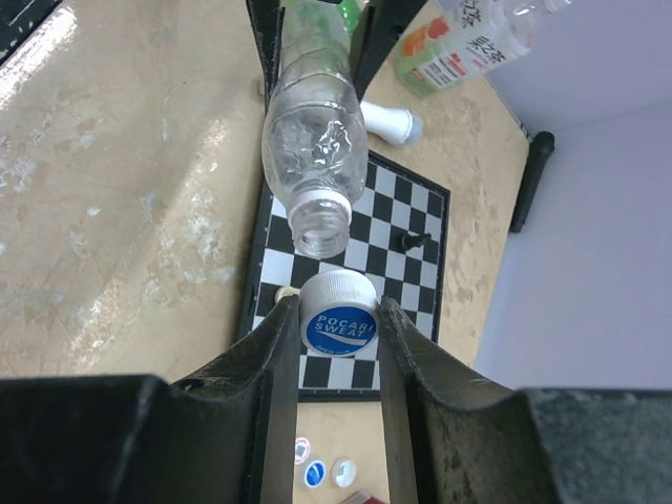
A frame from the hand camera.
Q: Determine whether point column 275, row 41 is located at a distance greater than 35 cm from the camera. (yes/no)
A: No
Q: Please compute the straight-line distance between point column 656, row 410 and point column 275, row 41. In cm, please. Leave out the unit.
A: 24.2
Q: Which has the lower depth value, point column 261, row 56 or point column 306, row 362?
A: point column 261, row 56
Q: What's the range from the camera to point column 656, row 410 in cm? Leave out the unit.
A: 3.3
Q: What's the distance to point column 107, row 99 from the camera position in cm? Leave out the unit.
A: 36.1
